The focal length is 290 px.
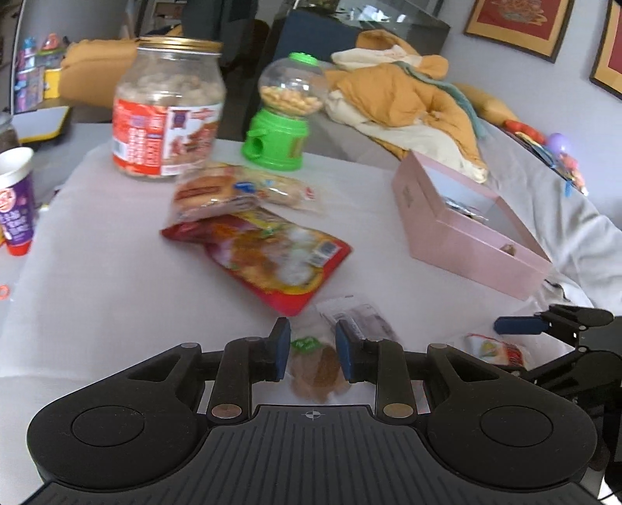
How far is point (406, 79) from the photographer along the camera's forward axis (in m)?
0.943

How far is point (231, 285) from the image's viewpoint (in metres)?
0.193

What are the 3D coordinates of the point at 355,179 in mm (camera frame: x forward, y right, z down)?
(410, 63, -112)

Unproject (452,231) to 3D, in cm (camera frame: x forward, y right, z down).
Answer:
(27.4, 14.5, -2.5)

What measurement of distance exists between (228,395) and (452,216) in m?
0.269

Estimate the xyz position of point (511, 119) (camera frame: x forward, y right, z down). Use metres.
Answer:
(0.982, 0.911, -0.622)

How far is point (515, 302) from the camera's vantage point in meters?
0.310

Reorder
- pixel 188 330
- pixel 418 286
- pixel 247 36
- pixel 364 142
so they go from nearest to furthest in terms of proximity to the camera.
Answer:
pixel 188 330, pixel 418 286, pixel 364 142, pixel 247 36

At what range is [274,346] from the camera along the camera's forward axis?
9.8cm

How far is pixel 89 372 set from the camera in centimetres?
11.1

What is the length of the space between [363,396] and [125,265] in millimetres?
177

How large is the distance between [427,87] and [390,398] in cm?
130.5

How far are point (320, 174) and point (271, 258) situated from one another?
222mm

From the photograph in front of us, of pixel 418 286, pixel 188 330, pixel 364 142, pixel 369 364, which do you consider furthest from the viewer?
pixel 364 142

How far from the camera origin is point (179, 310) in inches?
6.42

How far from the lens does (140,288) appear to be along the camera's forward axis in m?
0.163

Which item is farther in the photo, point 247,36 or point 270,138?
point 247,36

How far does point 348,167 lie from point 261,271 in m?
0.311

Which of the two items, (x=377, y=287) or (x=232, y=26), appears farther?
(x=232, y=26)

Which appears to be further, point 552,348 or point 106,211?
point 552,348

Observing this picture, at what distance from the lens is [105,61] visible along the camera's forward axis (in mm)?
830

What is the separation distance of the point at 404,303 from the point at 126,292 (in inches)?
8.39

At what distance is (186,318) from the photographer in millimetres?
161
